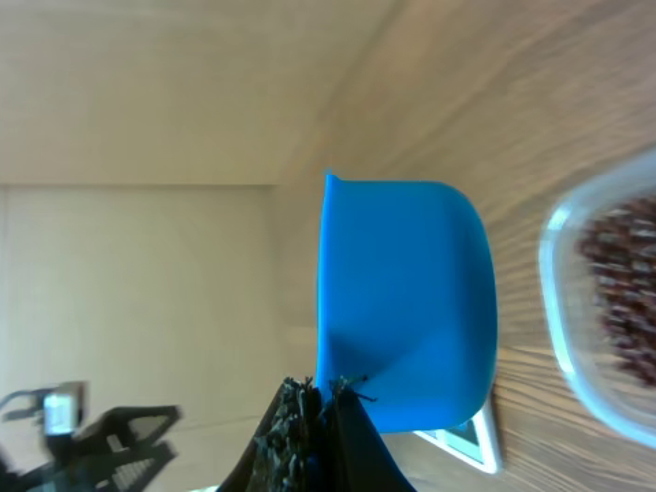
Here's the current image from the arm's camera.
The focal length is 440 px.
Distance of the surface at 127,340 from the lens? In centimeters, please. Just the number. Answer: 105.1
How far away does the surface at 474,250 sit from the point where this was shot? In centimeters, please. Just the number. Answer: 11.1
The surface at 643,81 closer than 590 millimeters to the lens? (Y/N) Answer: Y
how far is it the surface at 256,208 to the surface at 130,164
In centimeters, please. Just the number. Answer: 36.1
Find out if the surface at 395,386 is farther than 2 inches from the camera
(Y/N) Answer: Y
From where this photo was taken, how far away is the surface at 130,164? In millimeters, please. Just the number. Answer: 896
